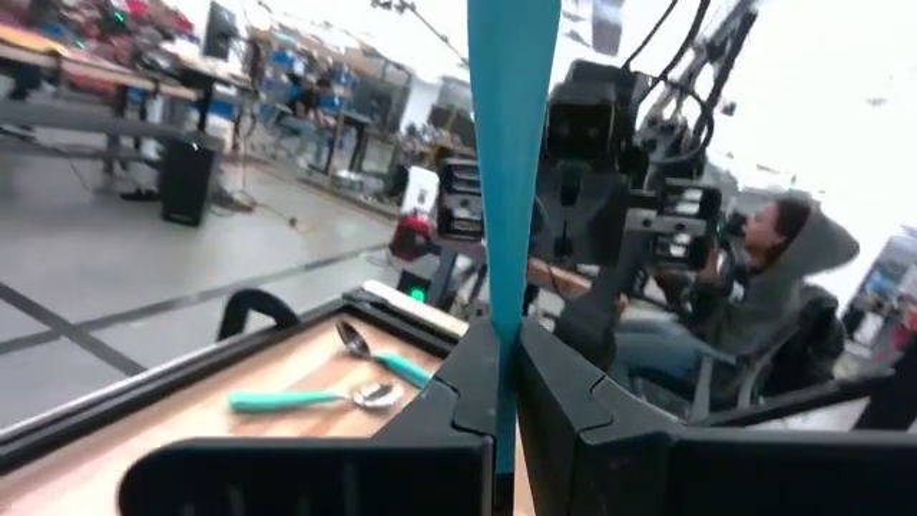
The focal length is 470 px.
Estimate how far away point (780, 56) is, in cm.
413.3
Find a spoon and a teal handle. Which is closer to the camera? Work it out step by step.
Spoon: at (374, 396), depth ≈ 55.1 cm
Teal handle: at (250, 403), depth ≈ 46.0 cm
Depths: 46.0 < 55.1
Closer to the camera: teal handle
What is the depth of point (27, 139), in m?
2.976
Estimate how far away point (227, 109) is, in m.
4.577
